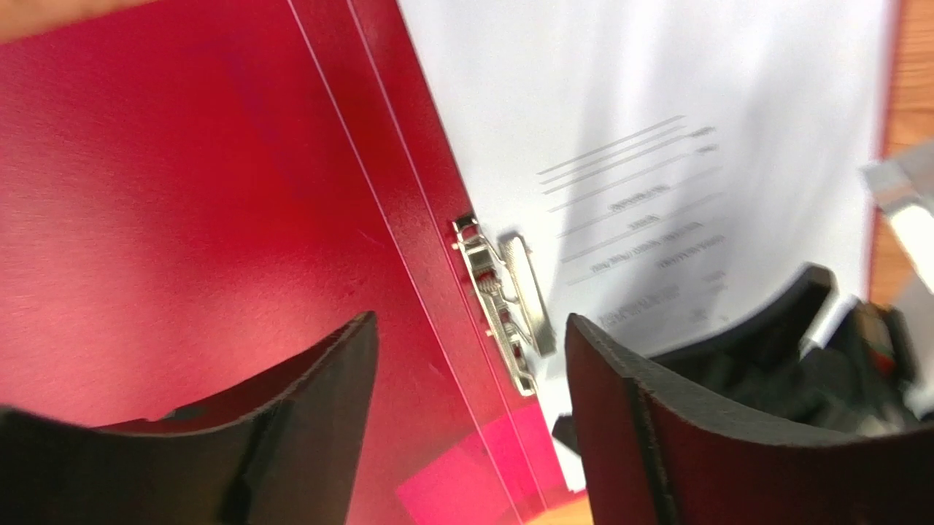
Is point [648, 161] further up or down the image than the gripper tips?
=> up
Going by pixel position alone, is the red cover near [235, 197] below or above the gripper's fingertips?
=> above
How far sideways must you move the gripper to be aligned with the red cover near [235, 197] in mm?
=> left 90mm
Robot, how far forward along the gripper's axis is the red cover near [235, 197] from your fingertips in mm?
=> about 52mm
